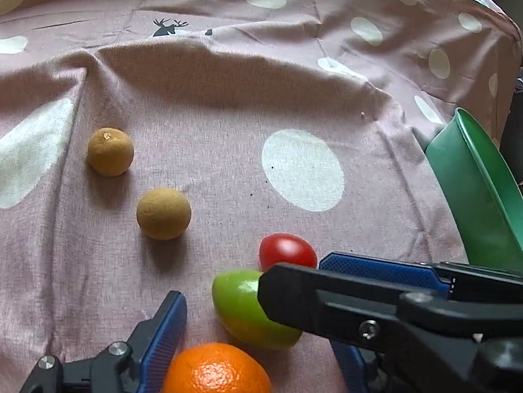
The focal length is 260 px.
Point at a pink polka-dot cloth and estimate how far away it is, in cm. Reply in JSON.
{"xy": [285, 87], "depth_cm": 18.6}
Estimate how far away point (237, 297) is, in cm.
10.5
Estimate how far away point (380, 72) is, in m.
0.318
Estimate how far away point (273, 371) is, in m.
0.121
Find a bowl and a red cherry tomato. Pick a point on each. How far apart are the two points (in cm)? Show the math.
Bowl: at (481, 190), depth ~ 15.2 cm
Red cherry tomato: at (290, 249), depth ~ 12.6 cm
Offset in the image plane ~ 16.6 cm
Depth offset = 15.2 - 12.6 = 2.6 cm
Total distance = sqrt(offset in the image plane**2 + depth offset**2) = sqrt(16.6**2 + 2.6**2) = 16.8 cm
